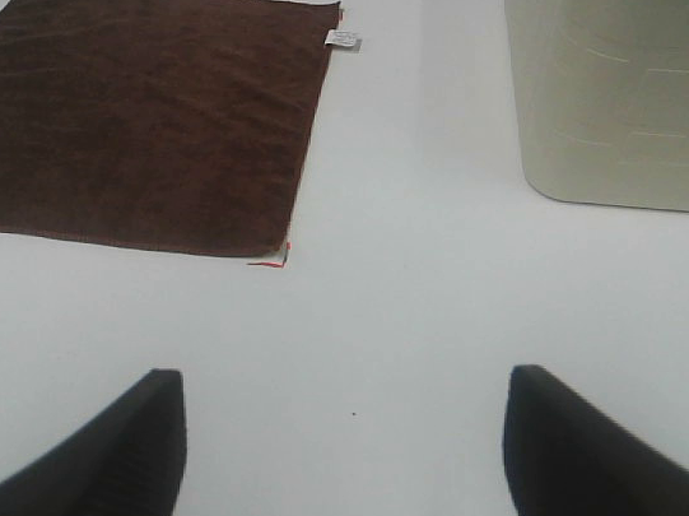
Prompt: What depth does the camera see pixel (24, 289) at? A rough figure will do.
Response: Roughly 42 centimeters.

Prompt: What depth does the camera see pixel (575, 422) at? A rough figure will do.
Response: Roughly 9 centimeters.

Prompt: What depth does the camera see pixel (502, 187) at? A rough figure will do.
Response: Roughly 49 centimeters.

Prompt: What depth does the camera see pixel (26, 252) at? A rough figure will do.
Response: Roughly 44 centimeters.

Prompt: What depth does the camera see pixel (301, 270) at? A rough figure will do.
Response: Roughly 44 centimeters.

